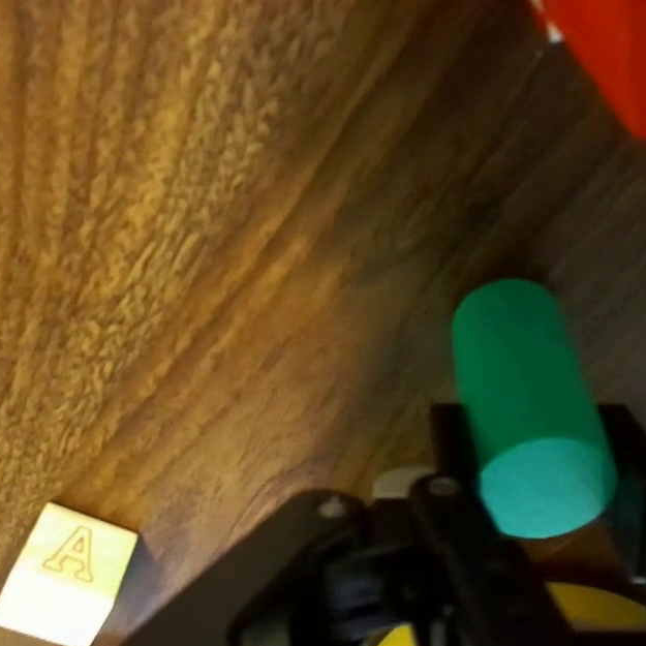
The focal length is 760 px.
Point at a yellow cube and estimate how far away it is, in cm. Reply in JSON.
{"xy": [63, 578], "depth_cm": 22.8}
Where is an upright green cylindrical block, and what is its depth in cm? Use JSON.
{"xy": [515, 357], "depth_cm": 16.0}
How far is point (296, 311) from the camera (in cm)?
20.0
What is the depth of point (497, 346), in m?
0.166
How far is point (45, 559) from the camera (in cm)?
23.0
